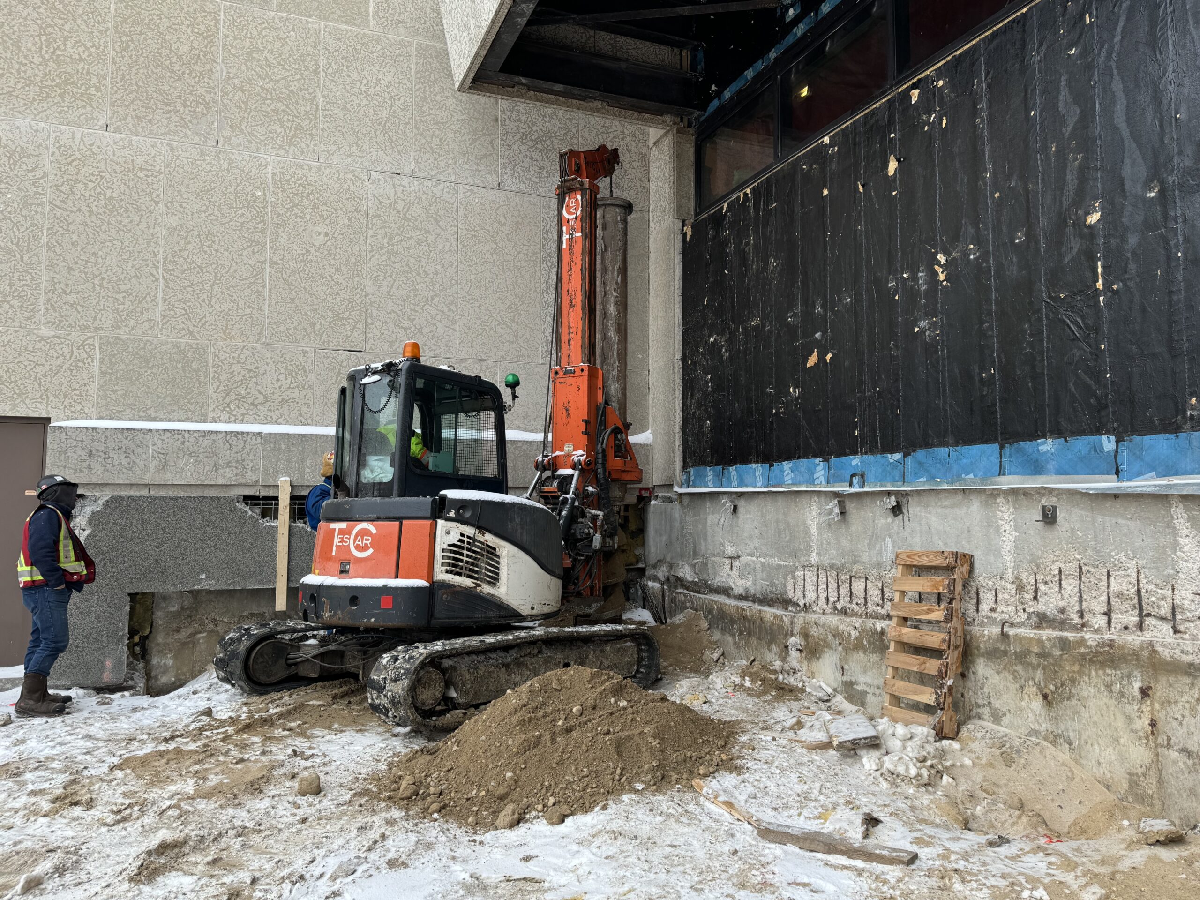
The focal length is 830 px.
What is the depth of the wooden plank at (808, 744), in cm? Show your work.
Edges: (788, 740), (833, 743)
True size ≈ 27.6 cm
Apparent size = √((833 - 788)² + (743 - 740)²) = 45 px
Depth = focal length × true size / apparent size = 830 × 27.6 / 45 = 509.1 cm
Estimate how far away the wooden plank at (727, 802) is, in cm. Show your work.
Edges: (692, 781), (759, 826)
True size ≈ 40.3 cm
Apparent size = √((759 - 692)² + (826 - 781)²) = 81 px
Depth = focal length × true size / apparent size = 830 × 40.3 / 81 = 413.0 cm
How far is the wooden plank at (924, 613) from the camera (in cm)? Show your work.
Edges: (890, 609), (952, 613)
True size ≈ 38.4 cm
Apparent size = √((952 - 890)² + (613 - 609)²) = 62 px
Depth = focal length × true size / apparent size = 830 × 38.4 / 62 = 514.1 cm
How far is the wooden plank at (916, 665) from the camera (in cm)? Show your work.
Edges: (885, 658), (946, 669)
True size ≈ 37.8 cm
Apparent size = √((946 - 885)² + (669 - 658)²) = 62 px
Depth = focal length × true size / apparent size = 830 × 37.8 / 62 = 506.0 cm
